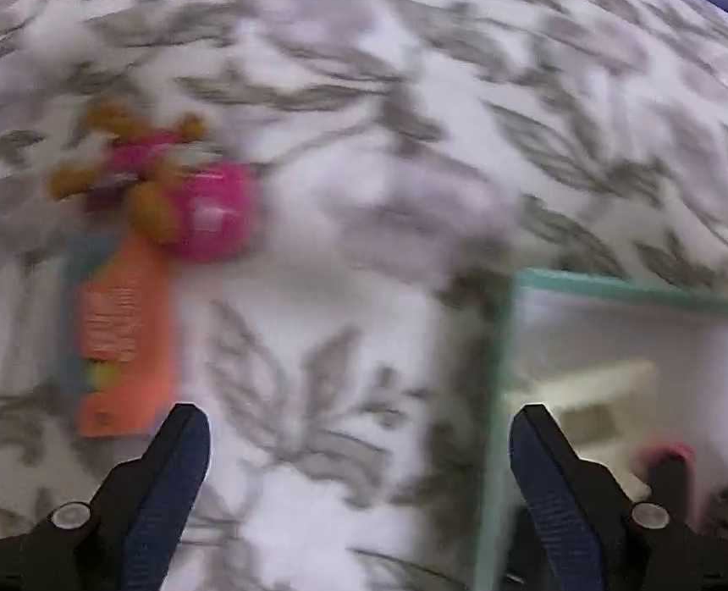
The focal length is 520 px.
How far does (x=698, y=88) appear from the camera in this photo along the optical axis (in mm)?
248

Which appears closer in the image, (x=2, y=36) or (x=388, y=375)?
(x=388, y=375)

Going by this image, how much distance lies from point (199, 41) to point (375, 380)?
17.2cm

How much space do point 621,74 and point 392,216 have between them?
0.536 ft

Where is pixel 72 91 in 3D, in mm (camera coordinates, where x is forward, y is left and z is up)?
(200, 135, 93)

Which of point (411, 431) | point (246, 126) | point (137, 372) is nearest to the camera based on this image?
point (137, 372)

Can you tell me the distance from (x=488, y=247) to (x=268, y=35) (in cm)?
13.9

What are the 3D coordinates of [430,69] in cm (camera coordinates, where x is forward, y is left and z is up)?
(22.3, -3.1, 10.4)

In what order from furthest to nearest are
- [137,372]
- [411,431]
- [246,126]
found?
[246,126] > [411,431] > [137,372]

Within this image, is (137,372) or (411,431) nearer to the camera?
(137,372)

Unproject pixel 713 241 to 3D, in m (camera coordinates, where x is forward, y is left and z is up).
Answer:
(0.220, -0.178, 0.026)

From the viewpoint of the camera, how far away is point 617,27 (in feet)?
0.827

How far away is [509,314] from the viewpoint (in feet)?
0.548

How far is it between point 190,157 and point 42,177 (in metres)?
0.083

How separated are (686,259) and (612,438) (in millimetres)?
112

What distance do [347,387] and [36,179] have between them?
0.157 meters

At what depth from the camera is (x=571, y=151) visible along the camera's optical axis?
0.727 feet

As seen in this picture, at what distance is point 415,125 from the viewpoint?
0.700 feet

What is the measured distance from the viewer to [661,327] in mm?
199

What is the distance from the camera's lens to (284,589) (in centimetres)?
15.9

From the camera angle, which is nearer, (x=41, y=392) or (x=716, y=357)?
(x=41, y=392)

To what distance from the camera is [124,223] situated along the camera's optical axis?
186mm

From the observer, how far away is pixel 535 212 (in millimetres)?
208
